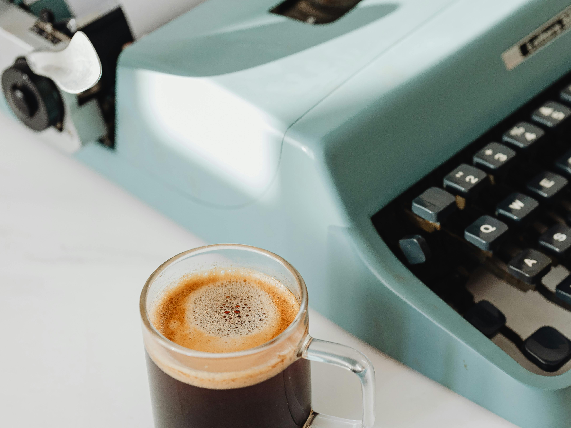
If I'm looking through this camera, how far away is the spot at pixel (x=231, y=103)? ~589 mm.
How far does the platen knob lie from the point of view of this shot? ~634 mm.
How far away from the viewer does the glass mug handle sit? ~534 mm.
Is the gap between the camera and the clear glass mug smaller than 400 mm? No.
